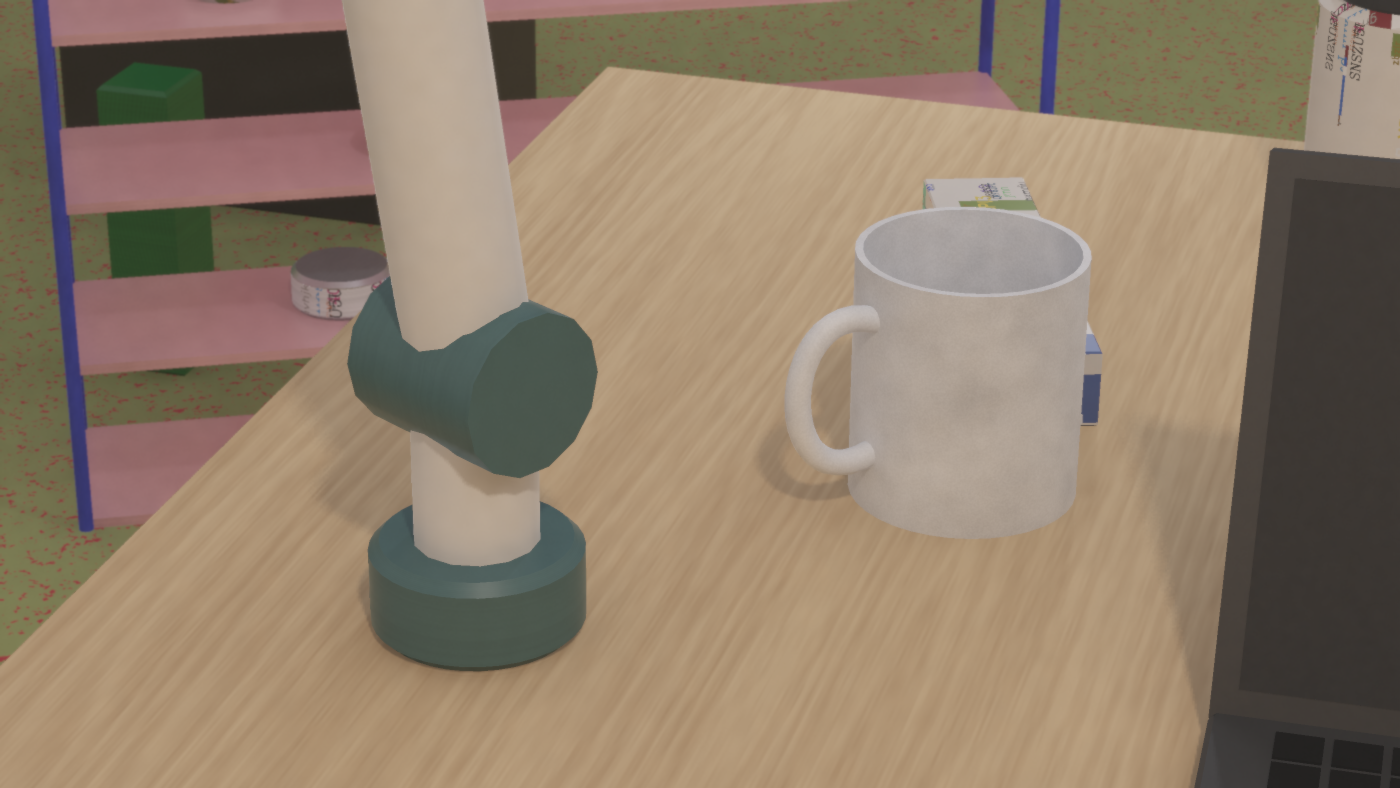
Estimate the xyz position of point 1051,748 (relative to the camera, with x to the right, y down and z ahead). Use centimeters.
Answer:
(11.7, 11.8, 102.2)

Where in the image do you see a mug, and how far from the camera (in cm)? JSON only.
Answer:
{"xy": [957, 372], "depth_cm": 112.9}

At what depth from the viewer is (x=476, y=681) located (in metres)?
1.06

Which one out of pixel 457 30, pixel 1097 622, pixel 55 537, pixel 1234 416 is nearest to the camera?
pixel 457 30

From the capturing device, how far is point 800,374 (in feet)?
3.71

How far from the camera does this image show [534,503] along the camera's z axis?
3.506 feet

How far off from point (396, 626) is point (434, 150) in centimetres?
17.9

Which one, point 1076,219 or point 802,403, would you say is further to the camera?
point 1076,219

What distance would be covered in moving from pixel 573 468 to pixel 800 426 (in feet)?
0.37

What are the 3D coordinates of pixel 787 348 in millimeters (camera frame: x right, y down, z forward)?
(38, -20, 1314)

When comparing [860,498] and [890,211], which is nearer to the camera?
[860,498]

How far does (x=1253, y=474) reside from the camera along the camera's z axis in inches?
39.74

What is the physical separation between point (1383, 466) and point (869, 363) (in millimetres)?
223

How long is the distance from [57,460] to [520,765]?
1.71 metres

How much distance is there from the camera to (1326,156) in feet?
3.26

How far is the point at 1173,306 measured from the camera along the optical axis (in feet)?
4.46

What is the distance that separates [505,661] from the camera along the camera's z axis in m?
1.06

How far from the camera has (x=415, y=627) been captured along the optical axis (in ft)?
3.48
